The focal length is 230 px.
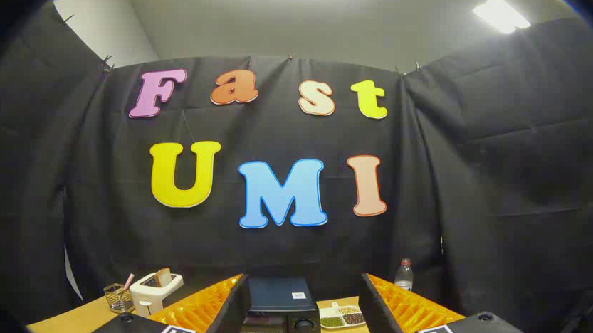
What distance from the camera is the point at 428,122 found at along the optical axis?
102.5cm

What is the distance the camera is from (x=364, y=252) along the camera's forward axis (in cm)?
88.2

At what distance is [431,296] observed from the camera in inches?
28.07

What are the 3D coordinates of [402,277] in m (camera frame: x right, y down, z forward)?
(0.316, 0.374, 0.570)

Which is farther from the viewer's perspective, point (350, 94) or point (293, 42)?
point (293, 42)

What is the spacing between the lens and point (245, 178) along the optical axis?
0.919 meters

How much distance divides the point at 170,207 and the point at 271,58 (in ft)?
3.291

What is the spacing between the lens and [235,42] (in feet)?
6.966

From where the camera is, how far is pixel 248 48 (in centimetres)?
218.2

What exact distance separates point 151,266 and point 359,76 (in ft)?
4.902

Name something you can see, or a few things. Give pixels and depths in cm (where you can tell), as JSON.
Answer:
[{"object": "white toaster", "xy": [155, 291], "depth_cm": 43.5}, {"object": "small divided dish", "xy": [343, 317], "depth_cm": 52.1}, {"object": "wire basket", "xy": [117, 297]}]

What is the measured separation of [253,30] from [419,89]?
1.818 meters

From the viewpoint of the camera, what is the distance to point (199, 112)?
0.997 m

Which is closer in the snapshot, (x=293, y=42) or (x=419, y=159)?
(x=419, y=159)

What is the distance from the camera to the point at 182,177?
88.4 cm

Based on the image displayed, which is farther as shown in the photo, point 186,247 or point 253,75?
point 253,75

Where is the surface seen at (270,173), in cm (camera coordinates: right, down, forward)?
(-10.4, 3.0, 94.2)

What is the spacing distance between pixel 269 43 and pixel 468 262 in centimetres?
259.3
